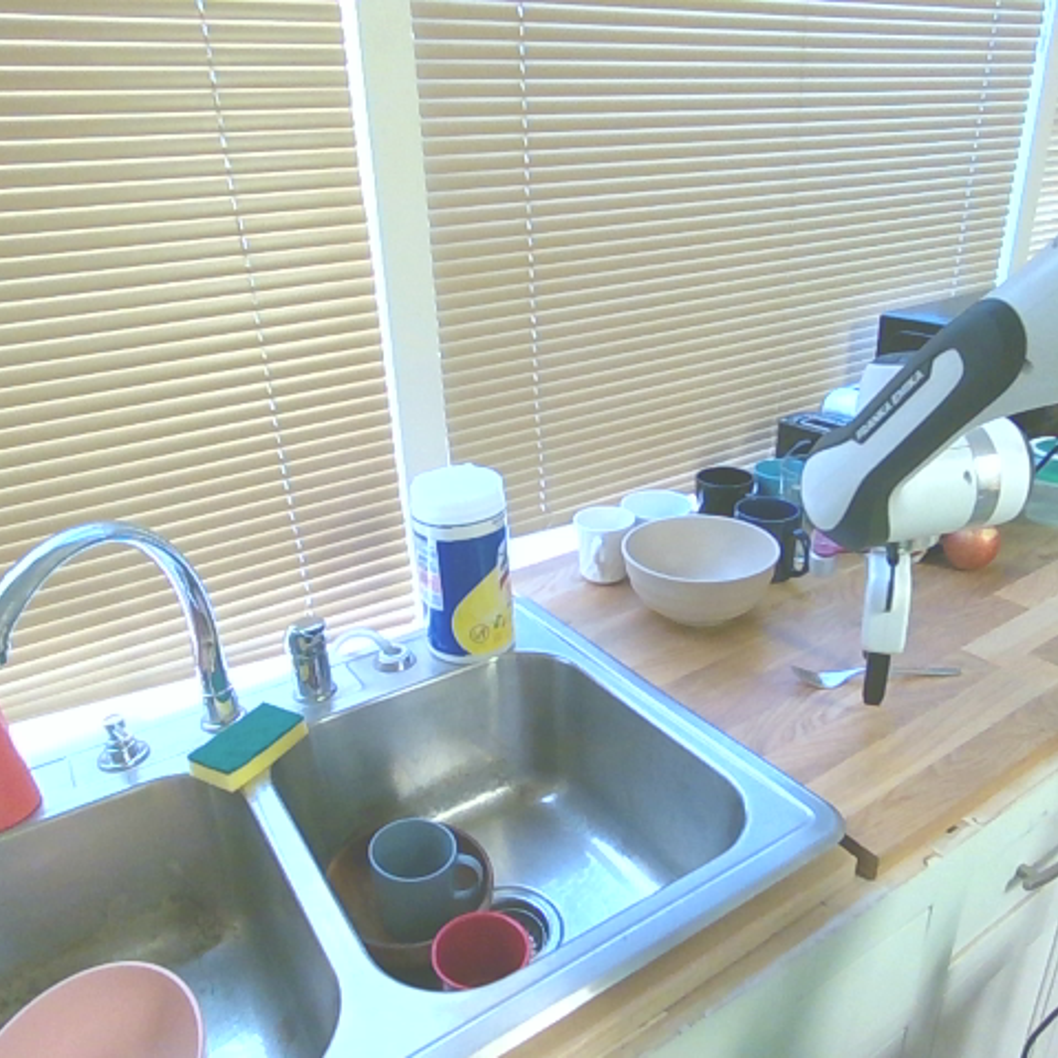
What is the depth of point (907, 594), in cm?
76.5
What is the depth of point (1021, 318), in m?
0.519
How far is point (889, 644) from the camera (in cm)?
78.4
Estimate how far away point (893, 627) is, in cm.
77.6
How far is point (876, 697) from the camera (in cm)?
87.1
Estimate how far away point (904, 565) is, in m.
0.788
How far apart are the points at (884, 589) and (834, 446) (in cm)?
16.6
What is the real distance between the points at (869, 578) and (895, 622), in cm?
4.5
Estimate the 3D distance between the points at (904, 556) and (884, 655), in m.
0.102
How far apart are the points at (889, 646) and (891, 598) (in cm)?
5.2
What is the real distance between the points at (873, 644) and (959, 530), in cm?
14.2
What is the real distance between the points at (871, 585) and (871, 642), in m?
0.055
